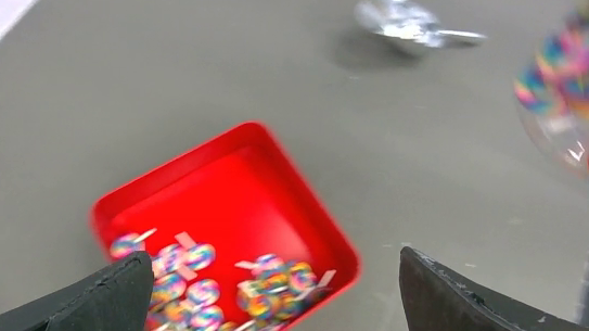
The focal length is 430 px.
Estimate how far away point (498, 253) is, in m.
0.454
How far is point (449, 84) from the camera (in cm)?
51.4
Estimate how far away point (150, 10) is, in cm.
50.7
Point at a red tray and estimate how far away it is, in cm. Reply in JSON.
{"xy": [233, 193], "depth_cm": 44.1}
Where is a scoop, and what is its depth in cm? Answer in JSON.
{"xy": [401, 21], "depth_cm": 48.6}
